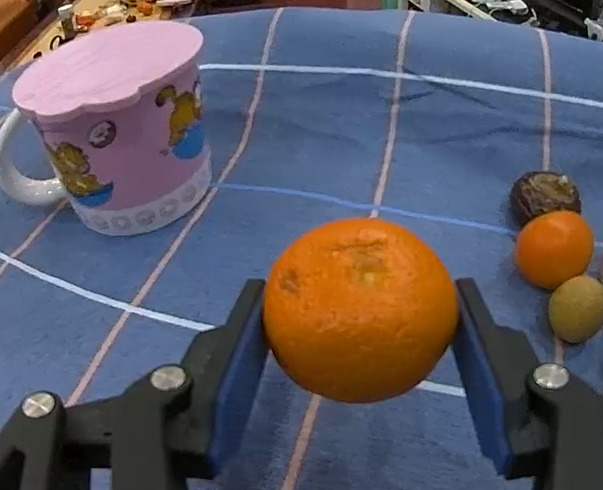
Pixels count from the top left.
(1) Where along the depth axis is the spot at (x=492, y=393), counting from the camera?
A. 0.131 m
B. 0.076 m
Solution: B.
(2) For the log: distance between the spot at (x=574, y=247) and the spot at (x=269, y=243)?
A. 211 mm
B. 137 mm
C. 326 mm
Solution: B.
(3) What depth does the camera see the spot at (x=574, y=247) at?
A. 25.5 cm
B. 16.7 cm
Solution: B.
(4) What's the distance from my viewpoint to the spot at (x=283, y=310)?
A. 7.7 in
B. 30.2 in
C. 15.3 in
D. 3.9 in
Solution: D.
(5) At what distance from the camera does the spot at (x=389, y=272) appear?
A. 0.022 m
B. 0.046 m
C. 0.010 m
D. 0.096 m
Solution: D.
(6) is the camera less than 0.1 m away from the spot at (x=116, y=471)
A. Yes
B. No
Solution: A.
